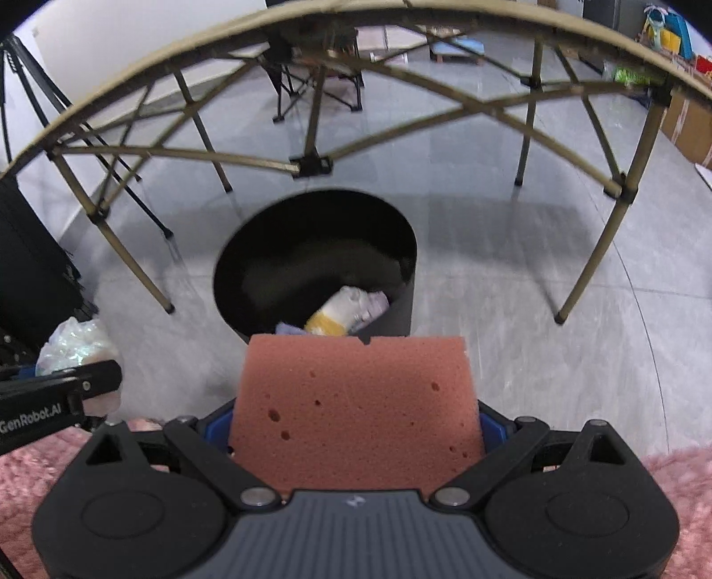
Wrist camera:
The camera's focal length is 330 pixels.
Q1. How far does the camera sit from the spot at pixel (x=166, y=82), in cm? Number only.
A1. 152.3

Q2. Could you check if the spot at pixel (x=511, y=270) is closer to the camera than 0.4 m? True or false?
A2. false

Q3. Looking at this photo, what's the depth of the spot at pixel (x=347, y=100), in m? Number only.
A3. 1.145

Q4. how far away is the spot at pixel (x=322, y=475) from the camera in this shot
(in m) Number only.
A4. 0.101

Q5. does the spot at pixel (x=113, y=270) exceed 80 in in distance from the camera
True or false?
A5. false

